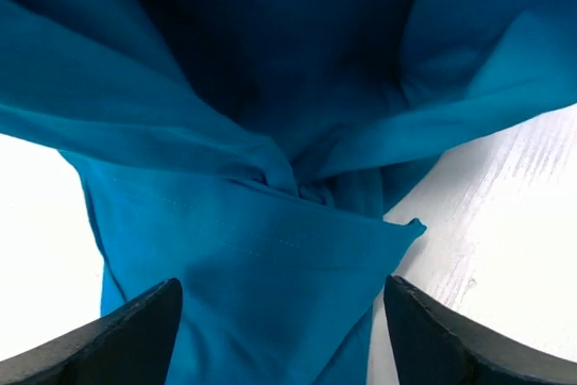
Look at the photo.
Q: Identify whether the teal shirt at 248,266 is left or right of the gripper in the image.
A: Left
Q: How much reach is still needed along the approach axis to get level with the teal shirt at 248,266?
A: Around 0.2 inches
